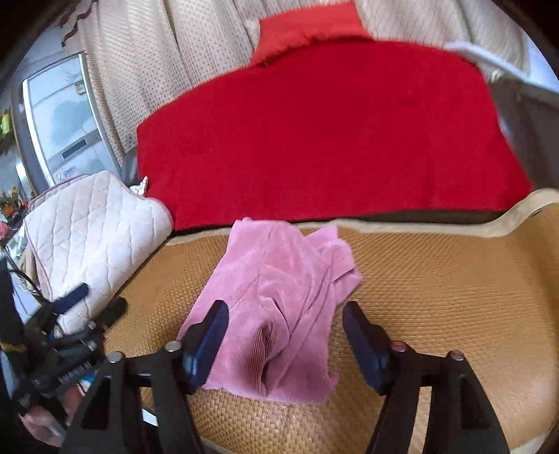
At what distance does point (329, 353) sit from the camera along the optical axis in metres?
0.252

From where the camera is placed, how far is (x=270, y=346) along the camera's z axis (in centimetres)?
19.3

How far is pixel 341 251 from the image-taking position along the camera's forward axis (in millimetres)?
287

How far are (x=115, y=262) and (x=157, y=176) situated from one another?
0.405m

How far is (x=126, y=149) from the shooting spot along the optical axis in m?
0.997

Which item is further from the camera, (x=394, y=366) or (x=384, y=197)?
(x=384, y=197)

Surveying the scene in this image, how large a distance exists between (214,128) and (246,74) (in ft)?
0.705

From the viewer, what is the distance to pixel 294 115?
0.506 metres

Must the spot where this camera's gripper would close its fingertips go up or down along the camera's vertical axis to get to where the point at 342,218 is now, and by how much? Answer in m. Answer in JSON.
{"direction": "up", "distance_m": 0.100}

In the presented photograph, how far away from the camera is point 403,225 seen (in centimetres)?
43.5

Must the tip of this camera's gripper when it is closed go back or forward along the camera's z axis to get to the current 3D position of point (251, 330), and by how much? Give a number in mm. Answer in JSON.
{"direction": "forward", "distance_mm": 61}

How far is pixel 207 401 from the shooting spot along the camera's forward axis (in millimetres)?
234

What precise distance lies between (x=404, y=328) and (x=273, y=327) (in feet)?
0.622

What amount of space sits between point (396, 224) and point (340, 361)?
0.338m

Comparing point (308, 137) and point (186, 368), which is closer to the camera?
point (186, 368)

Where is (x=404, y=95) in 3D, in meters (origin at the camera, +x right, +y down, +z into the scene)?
(0.312, -0.385, 0.388)

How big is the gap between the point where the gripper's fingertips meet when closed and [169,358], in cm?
7.7

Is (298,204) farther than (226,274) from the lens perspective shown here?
Yes

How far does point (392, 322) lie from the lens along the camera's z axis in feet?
0.864

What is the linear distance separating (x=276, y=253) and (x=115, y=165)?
1.384m

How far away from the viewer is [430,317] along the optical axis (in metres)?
0.247

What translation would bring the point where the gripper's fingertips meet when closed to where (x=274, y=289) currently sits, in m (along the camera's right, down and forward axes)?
(-0.011, 0.016, 0.117)

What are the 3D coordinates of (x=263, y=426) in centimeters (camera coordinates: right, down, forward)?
(-2.5, 23.0, 19.9)

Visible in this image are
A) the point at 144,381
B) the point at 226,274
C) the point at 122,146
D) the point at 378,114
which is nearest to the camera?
the point at 144,381

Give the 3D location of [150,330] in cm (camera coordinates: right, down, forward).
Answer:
(-26.8, 17.4, 34.8)

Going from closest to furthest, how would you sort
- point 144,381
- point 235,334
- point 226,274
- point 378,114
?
point 144,381 → point 235,334 → point 226,274 → point 378,114

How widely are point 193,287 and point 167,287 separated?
0.085 metres
